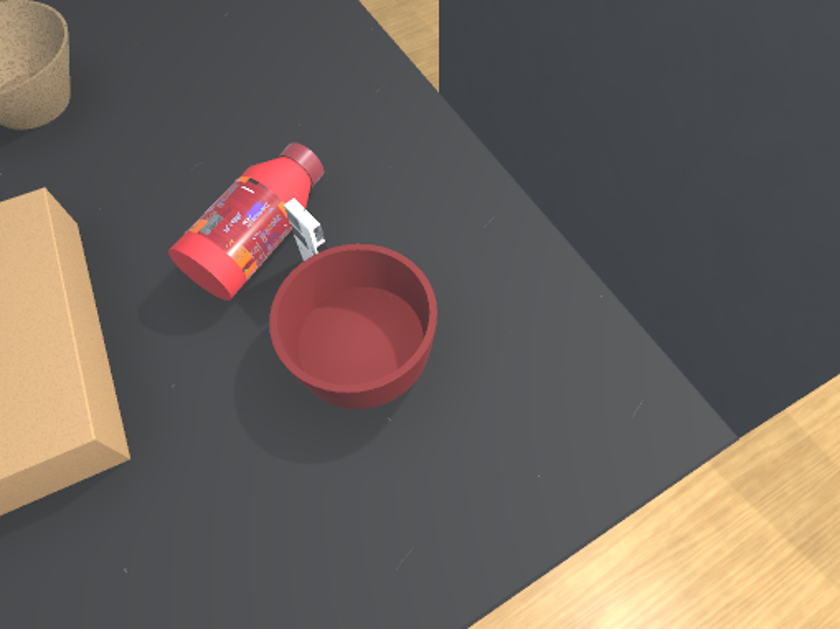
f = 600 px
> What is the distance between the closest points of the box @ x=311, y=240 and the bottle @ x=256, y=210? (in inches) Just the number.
0.5
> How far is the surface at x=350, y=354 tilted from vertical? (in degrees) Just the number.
90
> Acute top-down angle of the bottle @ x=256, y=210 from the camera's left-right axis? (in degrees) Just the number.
58
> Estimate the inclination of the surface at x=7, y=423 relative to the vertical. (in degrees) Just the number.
90
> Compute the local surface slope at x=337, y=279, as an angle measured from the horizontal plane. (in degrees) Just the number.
83
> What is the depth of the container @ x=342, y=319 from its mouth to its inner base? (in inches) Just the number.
1.5
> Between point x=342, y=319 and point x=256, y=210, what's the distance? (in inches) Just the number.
3.3
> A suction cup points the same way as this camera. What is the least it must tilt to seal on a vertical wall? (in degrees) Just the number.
62
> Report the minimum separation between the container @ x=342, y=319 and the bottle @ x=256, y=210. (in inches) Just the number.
1.4
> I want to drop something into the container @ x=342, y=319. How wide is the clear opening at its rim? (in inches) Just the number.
3.4
